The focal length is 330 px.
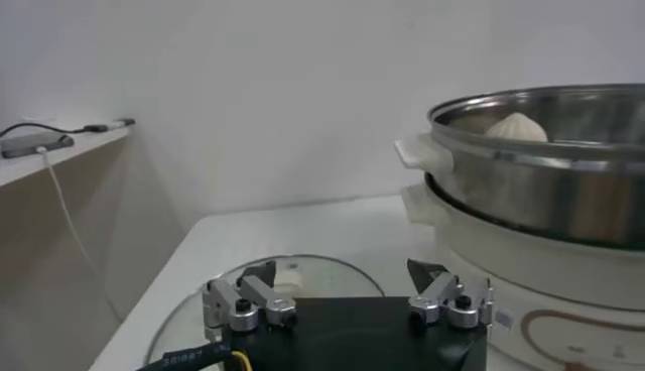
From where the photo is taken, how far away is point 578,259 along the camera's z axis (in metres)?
0.243

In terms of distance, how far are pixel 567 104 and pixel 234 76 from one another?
53.2cm

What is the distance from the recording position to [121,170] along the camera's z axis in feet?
2.275

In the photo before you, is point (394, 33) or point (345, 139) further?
point (345, 139)

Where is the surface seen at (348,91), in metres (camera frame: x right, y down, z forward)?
(0.049, -0.190, 0.634)

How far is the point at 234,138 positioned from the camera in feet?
2.192

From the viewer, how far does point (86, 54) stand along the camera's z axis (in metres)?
0.608

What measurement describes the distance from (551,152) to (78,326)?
1.079m

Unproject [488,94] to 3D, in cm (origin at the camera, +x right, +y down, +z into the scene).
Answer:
(22.6, -13.2, 45.1)

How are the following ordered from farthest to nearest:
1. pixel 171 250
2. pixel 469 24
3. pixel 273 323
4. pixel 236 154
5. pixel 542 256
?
pixel 171 250
pixel 236 154
pixel 469 24
pixel 542 256
pixel 273 323

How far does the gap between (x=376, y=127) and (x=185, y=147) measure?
38.7 cm

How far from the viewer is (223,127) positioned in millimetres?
660

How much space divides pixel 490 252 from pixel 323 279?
23.9cm

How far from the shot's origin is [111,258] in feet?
2.545

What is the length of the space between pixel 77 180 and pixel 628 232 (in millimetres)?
873

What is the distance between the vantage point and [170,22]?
58.7 centimetres

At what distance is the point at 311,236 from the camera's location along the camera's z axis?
0.592 metres

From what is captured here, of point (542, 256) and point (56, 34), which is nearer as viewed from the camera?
point (542, 256)

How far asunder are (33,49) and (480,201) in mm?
784

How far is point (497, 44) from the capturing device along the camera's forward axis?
0.598 metres

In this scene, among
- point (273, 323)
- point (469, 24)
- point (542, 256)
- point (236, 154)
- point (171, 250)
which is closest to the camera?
point (273, 323)

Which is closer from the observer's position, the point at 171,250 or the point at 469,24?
the point at 469,24

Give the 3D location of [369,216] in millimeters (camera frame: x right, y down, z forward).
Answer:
(89, 48, 635)
